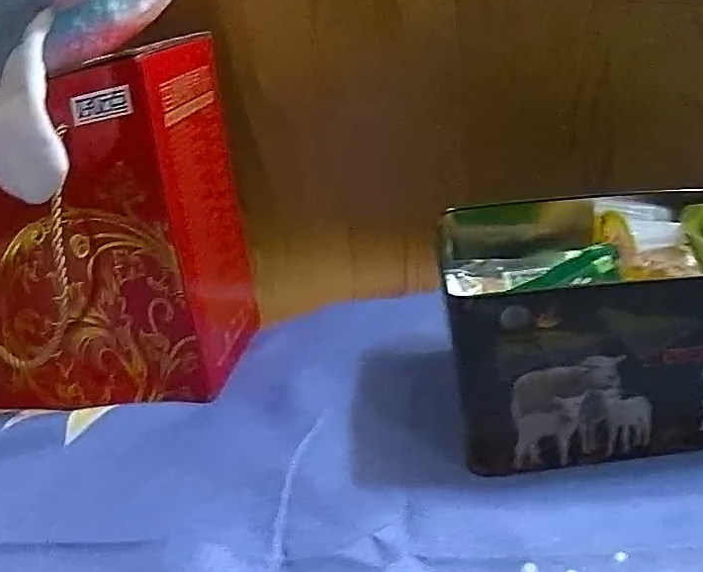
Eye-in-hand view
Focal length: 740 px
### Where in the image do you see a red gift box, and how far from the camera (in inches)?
(77, 239), 15 inches

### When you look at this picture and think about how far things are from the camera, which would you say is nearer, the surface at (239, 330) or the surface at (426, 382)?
surface at (426, 382)

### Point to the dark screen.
Dark screen not found

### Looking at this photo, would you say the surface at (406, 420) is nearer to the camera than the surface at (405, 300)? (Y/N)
Y

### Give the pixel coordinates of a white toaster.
Can't see any white toaster

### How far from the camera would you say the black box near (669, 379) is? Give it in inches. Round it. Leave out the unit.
11

